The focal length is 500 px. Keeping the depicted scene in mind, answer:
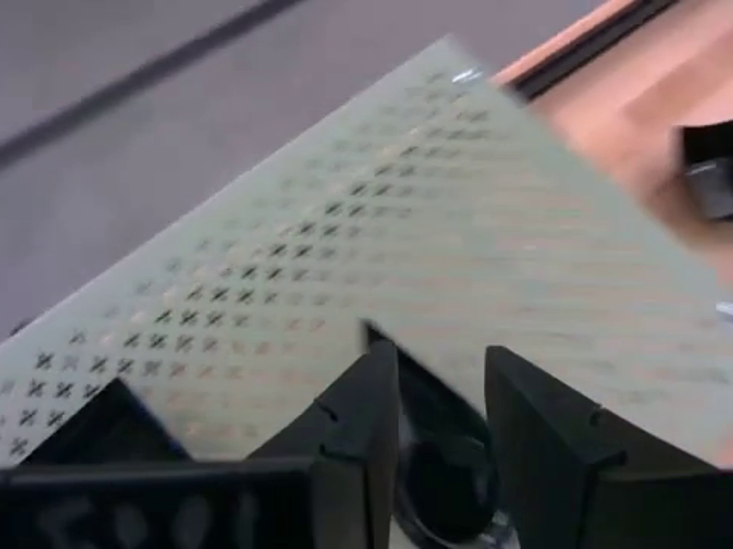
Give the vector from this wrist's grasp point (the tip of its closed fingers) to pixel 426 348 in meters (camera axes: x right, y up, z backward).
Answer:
(0.008, -0.011, -0.101)

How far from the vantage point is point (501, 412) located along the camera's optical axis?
0.292 ft

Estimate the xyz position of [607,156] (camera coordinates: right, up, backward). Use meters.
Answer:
(0.207, 0.102, -0.410)

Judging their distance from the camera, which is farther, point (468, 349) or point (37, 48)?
point (37, 48)

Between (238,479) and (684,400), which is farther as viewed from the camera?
(684,400)

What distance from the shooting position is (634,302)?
0.21 meters

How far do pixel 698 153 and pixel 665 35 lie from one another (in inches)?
6.09

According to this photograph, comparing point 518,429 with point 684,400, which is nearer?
point 518,429

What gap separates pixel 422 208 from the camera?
231 millimetres

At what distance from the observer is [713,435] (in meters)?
0.19

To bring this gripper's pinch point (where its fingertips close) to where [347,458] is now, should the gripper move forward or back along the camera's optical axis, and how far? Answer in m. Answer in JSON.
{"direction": "back", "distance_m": 0.049}

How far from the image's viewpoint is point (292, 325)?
0.22m

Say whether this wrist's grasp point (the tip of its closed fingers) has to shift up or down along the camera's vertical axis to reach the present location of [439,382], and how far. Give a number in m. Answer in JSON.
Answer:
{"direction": "down", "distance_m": 0.022}

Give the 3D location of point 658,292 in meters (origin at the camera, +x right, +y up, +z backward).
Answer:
(0.131, -0.008, -0.211)

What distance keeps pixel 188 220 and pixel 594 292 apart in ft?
0.61

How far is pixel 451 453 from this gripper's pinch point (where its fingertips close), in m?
0.09

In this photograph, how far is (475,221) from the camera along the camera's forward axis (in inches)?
8.96

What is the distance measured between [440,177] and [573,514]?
19.1 cm

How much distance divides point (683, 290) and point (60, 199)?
1.51 metres

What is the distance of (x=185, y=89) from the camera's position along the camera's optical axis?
4.857 ft

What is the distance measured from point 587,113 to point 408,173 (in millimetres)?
275

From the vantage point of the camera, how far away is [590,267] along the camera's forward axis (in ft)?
0.71

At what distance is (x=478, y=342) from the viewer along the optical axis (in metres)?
0.21

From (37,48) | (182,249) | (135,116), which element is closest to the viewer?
(182,249)

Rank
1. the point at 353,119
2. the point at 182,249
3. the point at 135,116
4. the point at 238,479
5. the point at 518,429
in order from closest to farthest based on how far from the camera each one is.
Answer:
the point at 238,479
the point at 518,429
the point at 182,249
the point at 353,119
the point at 135,116

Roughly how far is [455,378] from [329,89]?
1.38 m

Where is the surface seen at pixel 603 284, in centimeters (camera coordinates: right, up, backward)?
(10.7, -0.4, -21.4)
